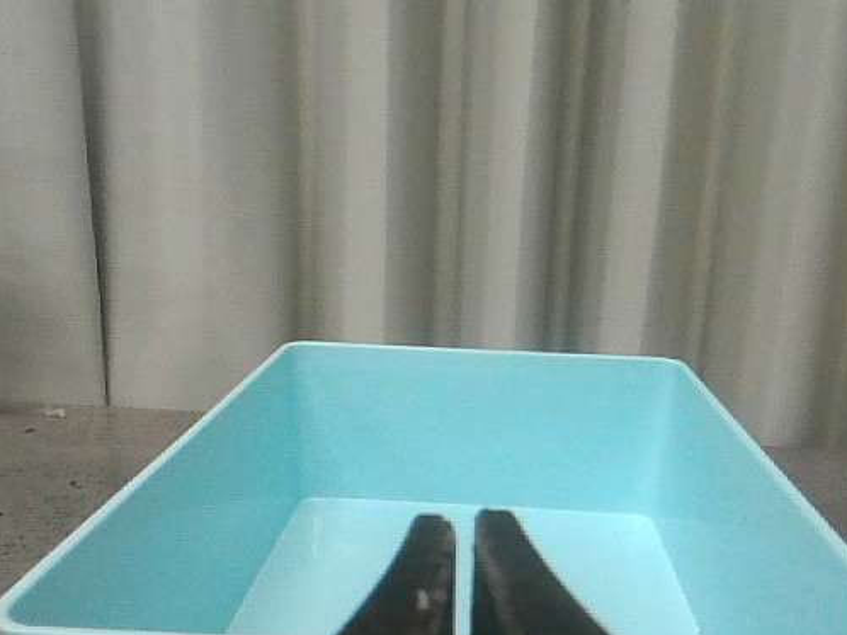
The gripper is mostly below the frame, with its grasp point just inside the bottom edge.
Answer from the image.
[request] In this wrist-cam shot, is the blue box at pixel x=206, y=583 right of the fingers?
[reply] No.
[request] i need the depth for the blue box
Answer in m. No need to be exact. Tell me briefly.
[reply] 0.36 m, roughly.
